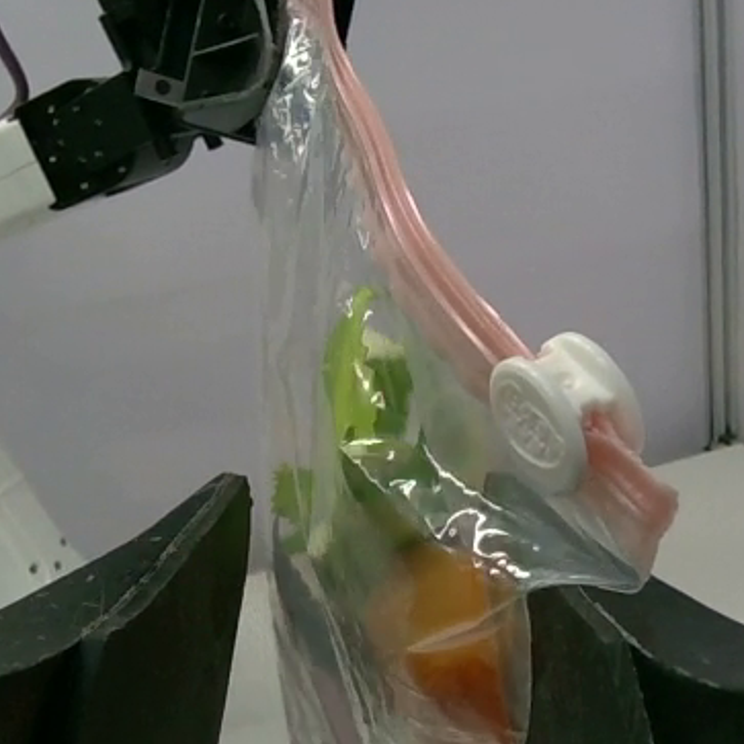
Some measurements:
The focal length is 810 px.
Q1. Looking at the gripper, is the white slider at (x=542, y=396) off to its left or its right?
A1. right

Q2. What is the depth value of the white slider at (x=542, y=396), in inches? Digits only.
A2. 4.5

